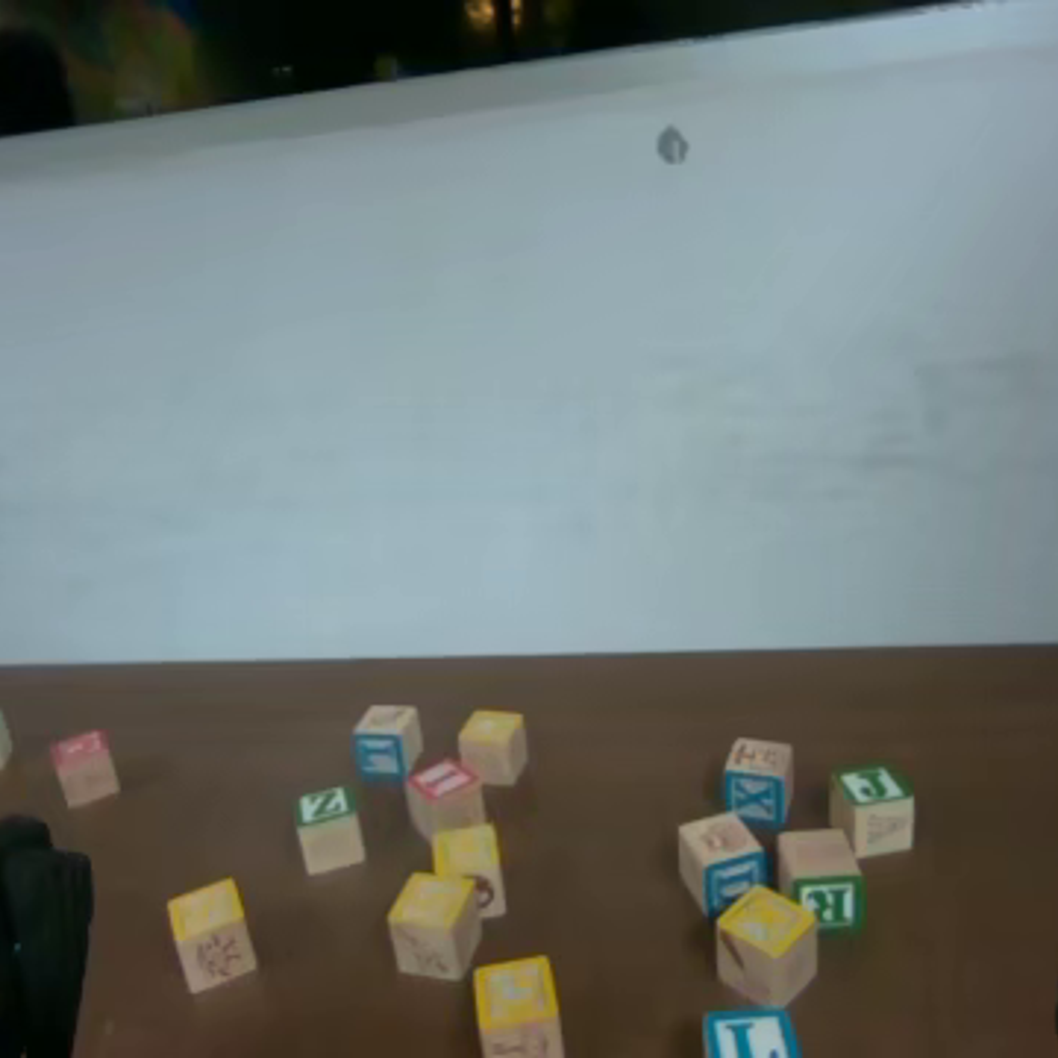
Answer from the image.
(1) Before the grasp: does the cube at pixel [436, 909] fit within a 10 centimeters grip aperture?
Solution: yes
(2) Range to the cube at pixel [436, 909]?
Solution: Estimated at 42.2 centimeters.
(3) How far does the camera sit from the yellow block at pixel [515, 988]?
Solution: Close to 37.4 centimeters.
